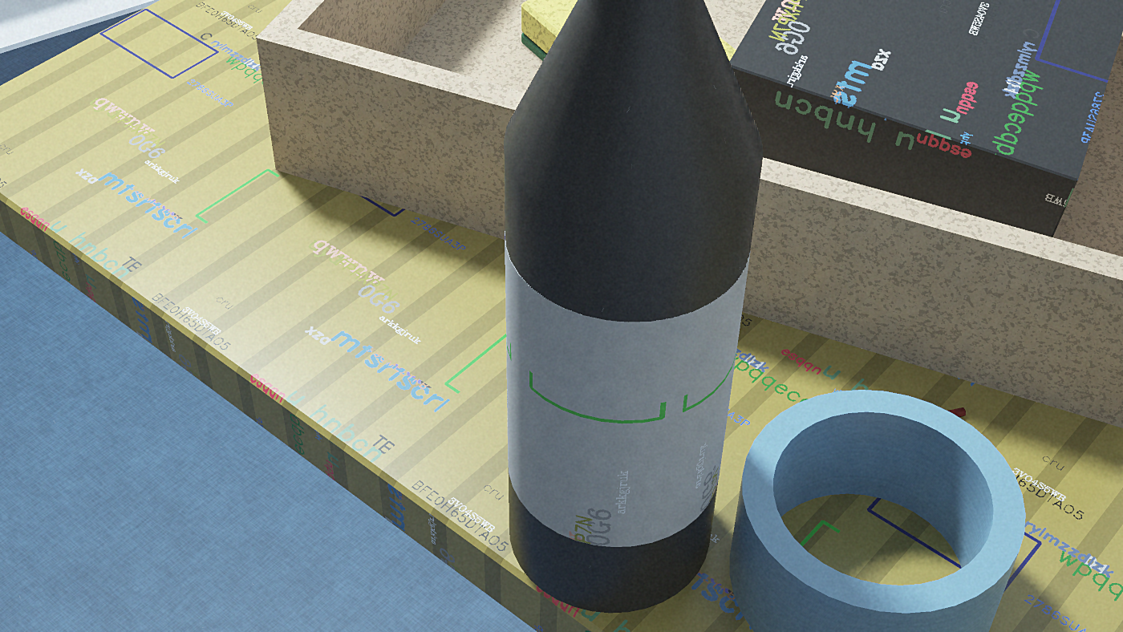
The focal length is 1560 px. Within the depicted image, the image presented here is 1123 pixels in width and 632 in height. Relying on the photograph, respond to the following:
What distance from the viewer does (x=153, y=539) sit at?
5.680 feet

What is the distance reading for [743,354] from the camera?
2.146 feet

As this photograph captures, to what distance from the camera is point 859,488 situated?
0.600 meters

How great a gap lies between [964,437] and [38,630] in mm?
1321

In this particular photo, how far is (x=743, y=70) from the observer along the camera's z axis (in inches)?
26.68

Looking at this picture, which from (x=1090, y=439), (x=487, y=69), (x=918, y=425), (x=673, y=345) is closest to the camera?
(x=673, y=345)

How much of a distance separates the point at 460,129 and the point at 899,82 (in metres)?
0.192

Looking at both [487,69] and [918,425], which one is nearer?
[918,425]

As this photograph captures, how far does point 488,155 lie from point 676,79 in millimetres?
261

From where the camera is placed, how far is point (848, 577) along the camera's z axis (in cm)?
51.7

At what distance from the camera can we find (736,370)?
2.126 feet

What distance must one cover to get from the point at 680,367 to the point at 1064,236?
303 millimetres

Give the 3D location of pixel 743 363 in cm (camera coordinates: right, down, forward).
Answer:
(7.6, 2.0, 65.1)

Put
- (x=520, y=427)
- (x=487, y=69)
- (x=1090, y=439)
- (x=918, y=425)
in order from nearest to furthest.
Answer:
(x=520, y=427)
(x=918, y=425)
(x=1090, y=439)
(x=487, y=69)

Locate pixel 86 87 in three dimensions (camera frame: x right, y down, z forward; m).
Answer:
(-0.236, -0.114, 0.776)

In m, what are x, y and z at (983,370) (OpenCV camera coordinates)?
(0.173, 0.022, 0.639)

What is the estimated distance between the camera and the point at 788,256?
2.099 feet

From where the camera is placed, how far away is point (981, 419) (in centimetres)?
63.1

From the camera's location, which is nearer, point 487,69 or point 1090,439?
point 1090,439

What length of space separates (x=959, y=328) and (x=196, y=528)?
4.173ft

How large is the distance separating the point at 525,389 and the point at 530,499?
2.11 inches

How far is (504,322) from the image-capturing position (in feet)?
2.182
